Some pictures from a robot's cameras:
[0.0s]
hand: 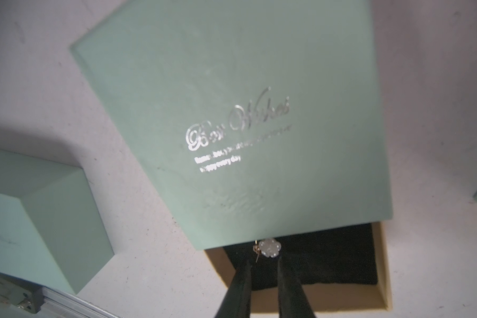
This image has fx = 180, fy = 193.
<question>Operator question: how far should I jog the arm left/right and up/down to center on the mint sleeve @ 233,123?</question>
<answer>1.0 centimeters to the left and 7.1 centimeters up</answer>
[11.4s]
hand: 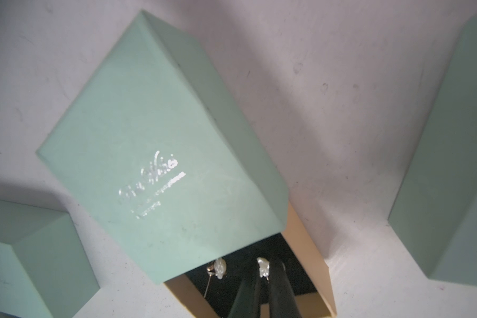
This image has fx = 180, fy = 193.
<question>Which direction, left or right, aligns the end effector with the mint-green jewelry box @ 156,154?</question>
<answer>left</answer>
